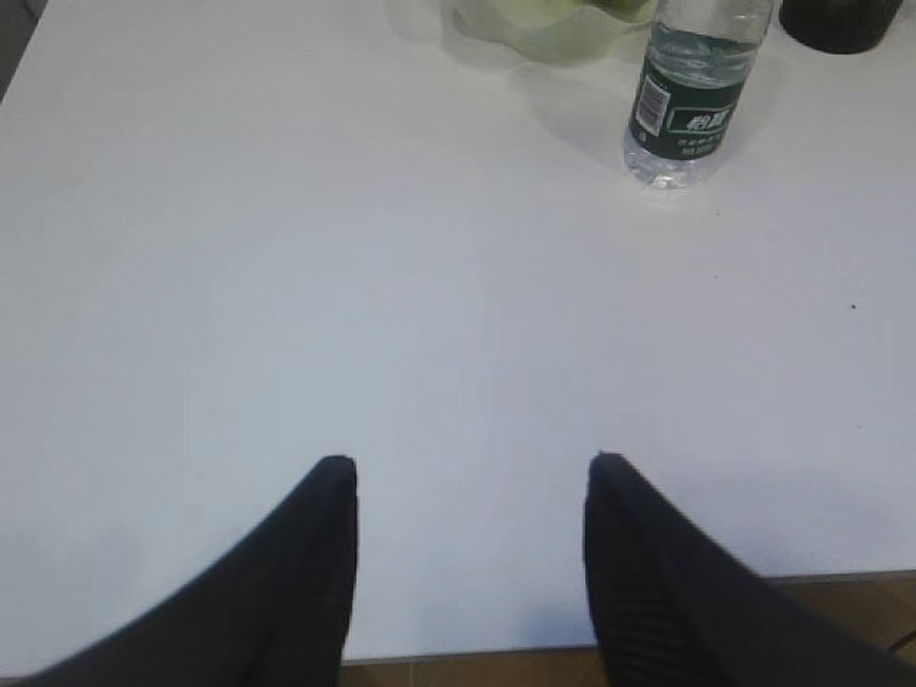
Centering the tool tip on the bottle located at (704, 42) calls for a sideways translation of 12.6 cm right.
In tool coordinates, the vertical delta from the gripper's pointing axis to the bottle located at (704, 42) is 7.5 cm up.
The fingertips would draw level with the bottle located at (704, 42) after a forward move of 30.1 cm.
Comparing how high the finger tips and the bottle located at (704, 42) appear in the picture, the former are lower.
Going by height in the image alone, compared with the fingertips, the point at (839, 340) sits higher.
